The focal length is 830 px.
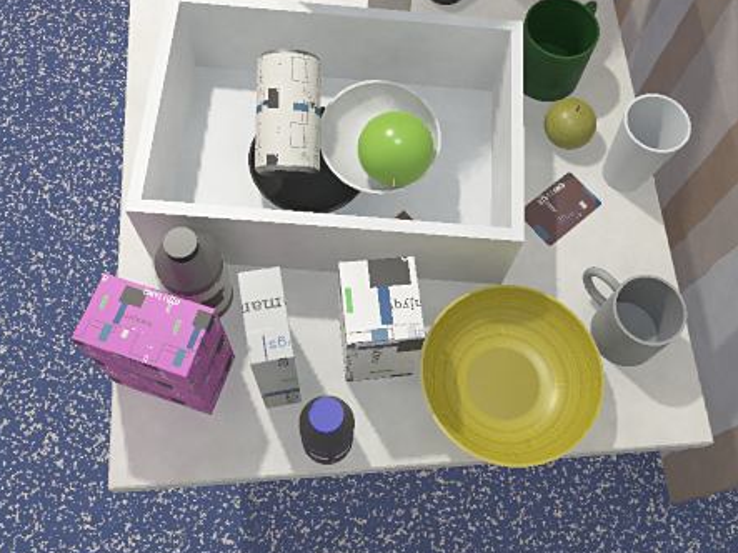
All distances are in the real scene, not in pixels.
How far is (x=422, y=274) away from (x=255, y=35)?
0.33 metres

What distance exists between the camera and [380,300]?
747mm

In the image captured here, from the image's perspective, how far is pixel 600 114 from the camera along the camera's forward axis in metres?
0.99

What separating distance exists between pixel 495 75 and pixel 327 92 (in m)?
0.20

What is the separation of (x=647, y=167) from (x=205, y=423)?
0.53m

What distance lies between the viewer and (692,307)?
4.404 ft

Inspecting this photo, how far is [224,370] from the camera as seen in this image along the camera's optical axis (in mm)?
832

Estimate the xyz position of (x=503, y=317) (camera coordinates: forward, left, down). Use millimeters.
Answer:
(873, -142, 43)

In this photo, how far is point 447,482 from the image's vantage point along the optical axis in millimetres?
1480

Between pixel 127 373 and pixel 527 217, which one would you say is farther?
pixel 527 217

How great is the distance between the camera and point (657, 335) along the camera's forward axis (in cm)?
88.4

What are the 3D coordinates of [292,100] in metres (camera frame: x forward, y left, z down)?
(0.825, 0.076, -0.175)

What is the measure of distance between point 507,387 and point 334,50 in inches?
16.58

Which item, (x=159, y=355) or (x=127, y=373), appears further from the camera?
(x=127, y=373)

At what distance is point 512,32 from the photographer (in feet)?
2.89

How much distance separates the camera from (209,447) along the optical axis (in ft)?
2.73

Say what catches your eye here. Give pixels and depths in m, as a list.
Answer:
- bottle (327,428): 0.723 m
- mug (640,315): 0.893 m
- bowl (512,375): 0.864 m

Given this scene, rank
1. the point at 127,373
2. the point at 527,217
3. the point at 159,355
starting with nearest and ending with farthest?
1. the point at 159,355
2. the point at 127,373
3. the point at 527,217
